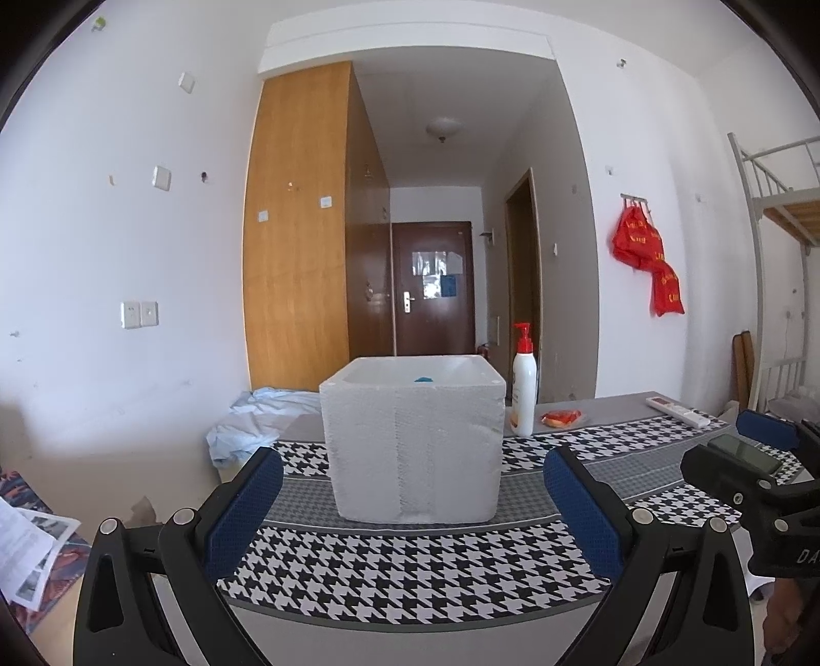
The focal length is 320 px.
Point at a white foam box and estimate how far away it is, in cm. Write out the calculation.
Position in the image: (414, 444)
Edge pixels: (325, 441), (502, 438)
Size in pixels = √((502 - 325)² + (441 - 438)²) = 177 px
Actual size ≈ 17.5 cm
Depth = focal length · actual size / size in pixels = 320 · 17.5 / 177 = 31.6 cm
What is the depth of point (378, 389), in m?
0.287
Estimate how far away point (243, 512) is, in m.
0.076
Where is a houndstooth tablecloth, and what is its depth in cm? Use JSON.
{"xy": [410, 574], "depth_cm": 23.9}
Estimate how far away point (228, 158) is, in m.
1.179
